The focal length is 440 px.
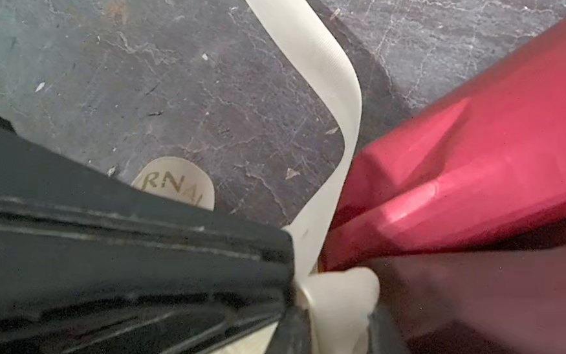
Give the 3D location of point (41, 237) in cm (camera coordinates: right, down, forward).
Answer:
(-4.1, 0.9, 8.5)

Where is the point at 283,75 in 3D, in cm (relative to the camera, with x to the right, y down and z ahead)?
(0.1, -4.5, 20.1)

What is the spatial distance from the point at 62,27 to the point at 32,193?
22.6cm

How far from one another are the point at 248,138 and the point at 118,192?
0.115 metres

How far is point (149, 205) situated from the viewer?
0.092 metres

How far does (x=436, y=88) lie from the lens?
0.169 m

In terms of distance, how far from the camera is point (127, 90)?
239 millimetres

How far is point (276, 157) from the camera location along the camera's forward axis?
0.643ft

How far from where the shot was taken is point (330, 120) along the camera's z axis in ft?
0.616

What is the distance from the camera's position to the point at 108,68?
24.9 centimetres

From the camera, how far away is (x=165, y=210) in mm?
92

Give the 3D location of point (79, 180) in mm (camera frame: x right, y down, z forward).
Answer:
(-38, 0, 91)

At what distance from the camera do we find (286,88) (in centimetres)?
19.9

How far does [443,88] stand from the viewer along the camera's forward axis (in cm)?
16.8
